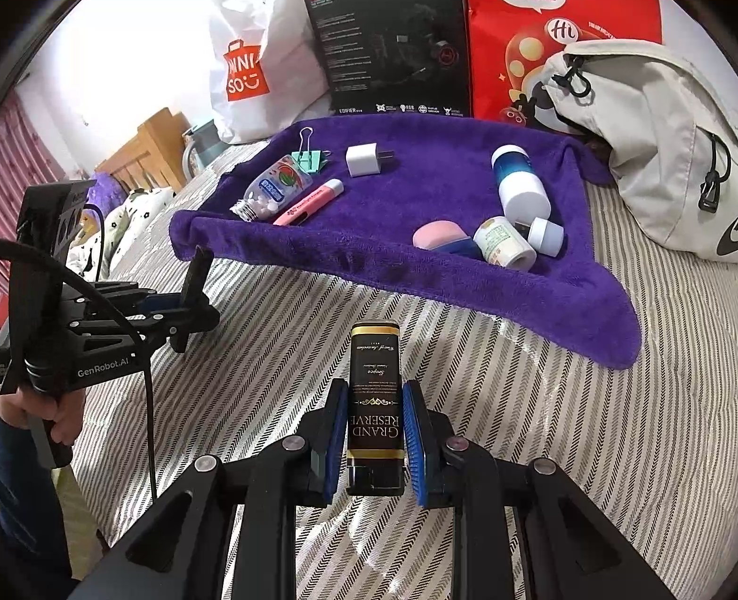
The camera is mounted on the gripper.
line length point x=242, y=396 to point x=589, y=133 (cm): 42
measured distance point x=292, y=199 to point x=314, y=271 (cm): 10
far object point x=314, y=271 vs point x=503, y=119: point x=503, y=119
far object point x=497, y=456 vs point x=589, y=133: point x=589, y=133
point x=448, y=366 → point x=503, y=119 length (cm): 30
camera-to-point x=292, y=199 distance (cm): 26
depth of point x=242, y=396 (cm): 16
